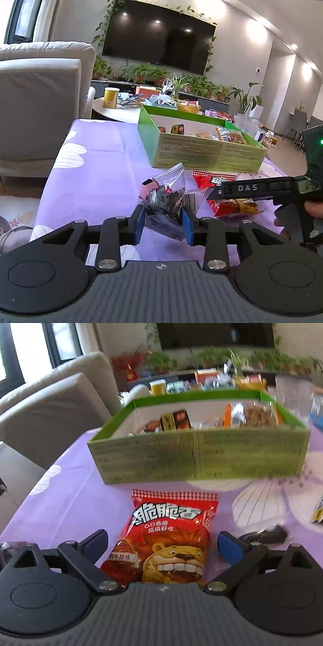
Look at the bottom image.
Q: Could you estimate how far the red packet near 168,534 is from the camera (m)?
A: The depth is 0.144 m.
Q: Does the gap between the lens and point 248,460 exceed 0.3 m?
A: No
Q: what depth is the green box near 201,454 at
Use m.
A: Somewhere near 0.205 m.
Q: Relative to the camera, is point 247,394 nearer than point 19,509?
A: No
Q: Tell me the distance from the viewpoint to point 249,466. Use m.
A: Estimated at 0.203 m.
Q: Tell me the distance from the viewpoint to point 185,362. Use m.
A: Approximately 2.075 m.
